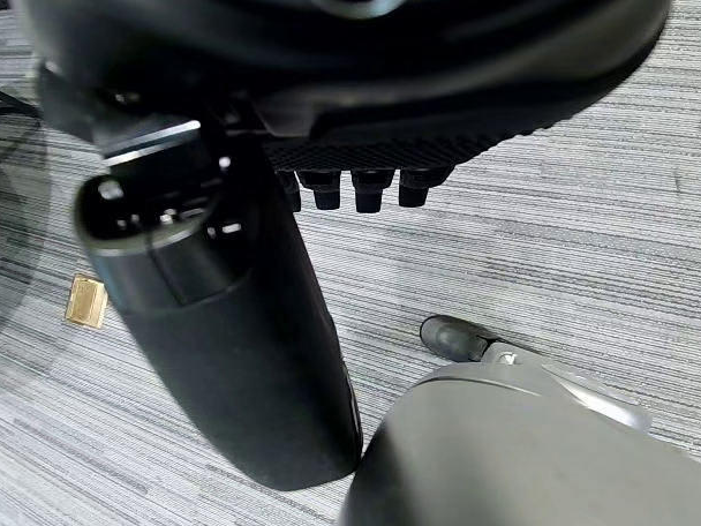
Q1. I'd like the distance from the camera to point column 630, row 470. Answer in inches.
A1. Roughly 2.8 in from the viewpoint.

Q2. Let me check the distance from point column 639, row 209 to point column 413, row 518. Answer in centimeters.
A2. About 64.9 cm, straight-line.

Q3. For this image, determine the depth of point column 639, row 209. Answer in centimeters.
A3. I'd say 54.4 cm.

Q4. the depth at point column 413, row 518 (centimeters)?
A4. Around 8.0 cm.

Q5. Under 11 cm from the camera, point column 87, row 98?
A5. yes

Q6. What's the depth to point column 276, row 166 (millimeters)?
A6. Roughly 77 mm.

